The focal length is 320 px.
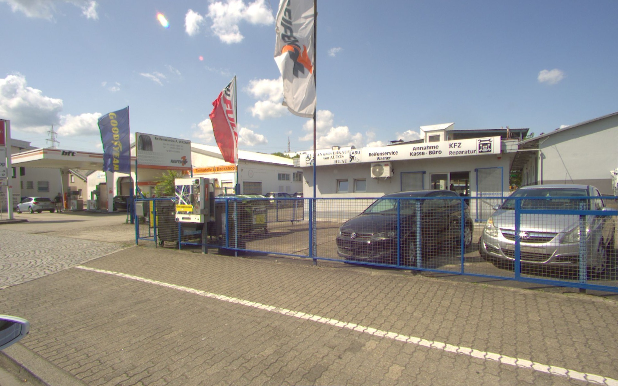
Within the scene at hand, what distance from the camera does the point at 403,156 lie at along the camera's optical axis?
13743mm

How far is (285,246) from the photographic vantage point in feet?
28.9

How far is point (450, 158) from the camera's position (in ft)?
44.0

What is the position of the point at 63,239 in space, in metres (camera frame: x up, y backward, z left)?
(-1.30, -10.46, 8.13)

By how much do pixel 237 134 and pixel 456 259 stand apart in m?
9.35

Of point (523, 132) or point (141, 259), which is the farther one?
point (523, 132)

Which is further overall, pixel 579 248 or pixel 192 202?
pixel 192 202

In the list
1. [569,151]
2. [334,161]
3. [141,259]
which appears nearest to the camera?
[141,259]

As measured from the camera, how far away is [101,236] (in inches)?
443

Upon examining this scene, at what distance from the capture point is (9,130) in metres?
19.8

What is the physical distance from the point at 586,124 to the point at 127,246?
110 feet

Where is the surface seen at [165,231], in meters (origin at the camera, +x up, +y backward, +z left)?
(-0.87, -8.64, 3.94)

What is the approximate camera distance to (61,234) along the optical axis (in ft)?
39.2

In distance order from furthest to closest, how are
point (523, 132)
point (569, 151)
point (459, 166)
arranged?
point (523, 132) → point (569, 151) → point (459, 166)

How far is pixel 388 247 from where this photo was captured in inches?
209

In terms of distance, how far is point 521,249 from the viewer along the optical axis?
4.37 meters

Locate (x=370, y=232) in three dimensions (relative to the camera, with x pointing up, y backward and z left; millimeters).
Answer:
(-555, -5413, -1046)

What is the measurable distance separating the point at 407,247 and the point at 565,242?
2.30 m

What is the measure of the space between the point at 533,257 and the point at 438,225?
160 centimetres

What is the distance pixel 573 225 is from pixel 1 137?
27.6m

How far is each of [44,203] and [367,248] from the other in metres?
34.8

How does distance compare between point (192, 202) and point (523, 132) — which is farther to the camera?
point (523, 132)

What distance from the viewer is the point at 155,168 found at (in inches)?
384
